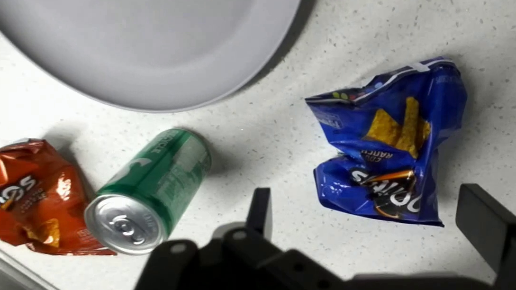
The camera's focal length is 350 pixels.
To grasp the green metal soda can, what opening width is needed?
54 millimetres.

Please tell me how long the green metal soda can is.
110 millimetres.

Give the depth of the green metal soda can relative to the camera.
240 millimetres.

